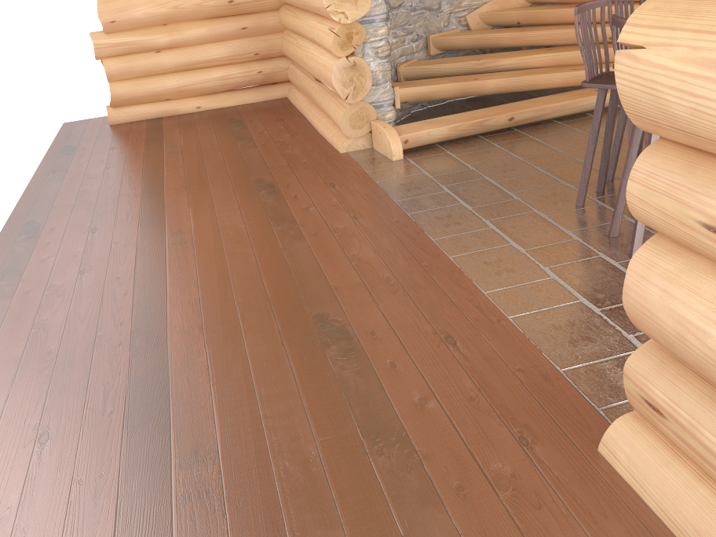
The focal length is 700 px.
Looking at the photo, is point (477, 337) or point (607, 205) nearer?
point (477, 337)

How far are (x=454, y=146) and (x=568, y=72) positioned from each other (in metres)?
1.49

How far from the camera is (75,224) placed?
18.4ft

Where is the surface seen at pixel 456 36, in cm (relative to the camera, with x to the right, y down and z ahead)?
(106, -250, 747)

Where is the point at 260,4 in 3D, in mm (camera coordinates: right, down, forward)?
(-1233, -3333, 8735)

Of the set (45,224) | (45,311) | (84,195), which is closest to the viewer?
(45,311)

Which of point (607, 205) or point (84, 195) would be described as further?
point (84, 195)

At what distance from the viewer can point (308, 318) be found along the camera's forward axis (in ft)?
12.5

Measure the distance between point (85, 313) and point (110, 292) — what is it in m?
0.27

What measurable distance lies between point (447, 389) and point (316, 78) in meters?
4.94

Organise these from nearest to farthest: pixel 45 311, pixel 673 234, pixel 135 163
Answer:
1. pixel 673 234
2. pixel 45 311
3. pixel 135 163

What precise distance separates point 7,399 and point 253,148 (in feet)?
13.8

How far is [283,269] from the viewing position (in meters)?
4.42

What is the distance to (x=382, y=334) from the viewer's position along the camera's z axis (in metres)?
3.59

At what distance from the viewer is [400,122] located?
743cm

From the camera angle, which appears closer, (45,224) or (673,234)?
(673,234)

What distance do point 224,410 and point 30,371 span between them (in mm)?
1215

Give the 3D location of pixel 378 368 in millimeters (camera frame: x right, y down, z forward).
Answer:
(99, 475, 3313)

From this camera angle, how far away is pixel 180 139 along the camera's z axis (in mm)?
7837

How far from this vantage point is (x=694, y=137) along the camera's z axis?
1959mm

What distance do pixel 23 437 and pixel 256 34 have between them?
6.94m

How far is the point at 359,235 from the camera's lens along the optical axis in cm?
480

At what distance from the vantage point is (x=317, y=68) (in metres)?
6.91
